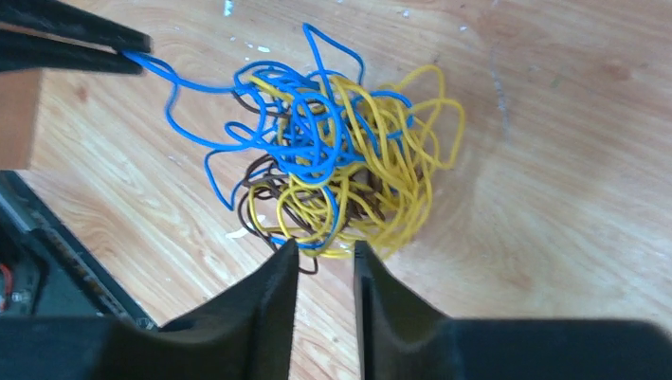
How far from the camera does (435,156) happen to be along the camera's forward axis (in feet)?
0.613

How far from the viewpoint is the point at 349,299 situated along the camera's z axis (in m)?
0.214

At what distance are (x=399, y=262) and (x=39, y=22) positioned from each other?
162 mm

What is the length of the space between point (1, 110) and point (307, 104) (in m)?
0.357

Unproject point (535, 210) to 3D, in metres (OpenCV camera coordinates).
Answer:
(0.083, 0.009, 0.167)

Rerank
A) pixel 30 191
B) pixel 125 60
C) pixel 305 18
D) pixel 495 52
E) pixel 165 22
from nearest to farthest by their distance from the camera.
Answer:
pixel 125 60, pixel 495 52, pixel 305 18, pixel 165 22, pixel 30 191

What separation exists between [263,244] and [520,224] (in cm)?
14.3

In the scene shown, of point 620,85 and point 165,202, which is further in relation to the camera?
point 165,202

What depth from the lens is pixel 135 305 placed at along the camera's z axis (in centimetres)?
31.8

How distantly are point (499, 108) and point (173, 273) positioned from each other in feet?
0.777

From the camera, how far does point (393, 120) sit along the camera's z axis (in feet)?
0.543

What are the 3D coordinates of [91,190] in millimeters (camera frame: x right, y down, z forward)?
(-203, 0, 341)

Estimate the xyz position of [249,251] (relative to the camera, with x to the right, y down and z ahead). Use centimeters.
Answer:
(-5.3, 3.8, 25.0)

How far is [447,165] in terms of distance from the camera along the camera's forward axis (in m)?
0.184

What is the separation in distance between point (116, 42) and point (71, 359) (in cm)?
11.0

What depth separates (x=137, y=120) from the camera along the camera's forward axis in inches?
12.02

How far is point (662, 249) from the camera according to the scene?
145mm

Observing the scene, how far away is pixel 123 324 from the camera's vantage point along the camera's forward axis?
0.123ft

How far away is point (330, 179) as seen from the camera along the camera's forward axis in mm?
156

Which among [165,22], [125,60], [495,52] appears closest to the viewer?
[125,60]

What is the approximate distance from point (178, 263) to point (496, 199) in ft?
0.708

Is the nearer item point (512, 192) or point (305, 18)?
point (512, 192)

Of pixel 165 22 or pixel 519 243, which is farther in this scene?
pixel 165 22
